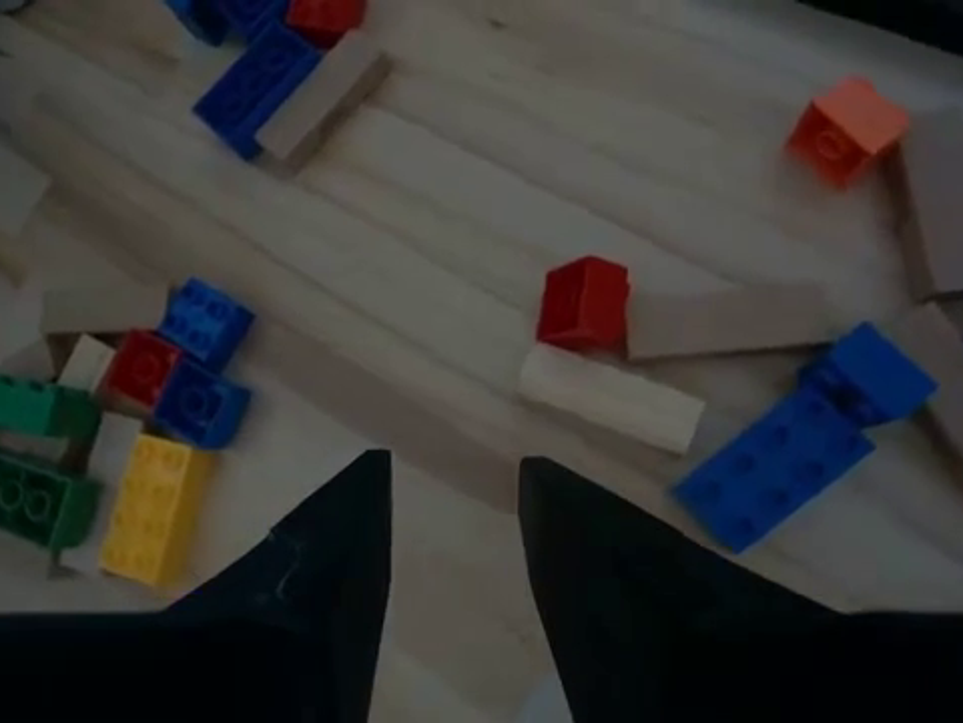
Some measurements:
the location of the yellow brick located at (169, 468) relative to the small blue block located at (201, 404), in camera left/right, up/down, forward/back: 13 mm left, 29 mm down and 6 mm back
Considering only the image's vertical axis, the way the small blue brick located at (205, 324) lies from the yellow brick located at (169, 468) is up.
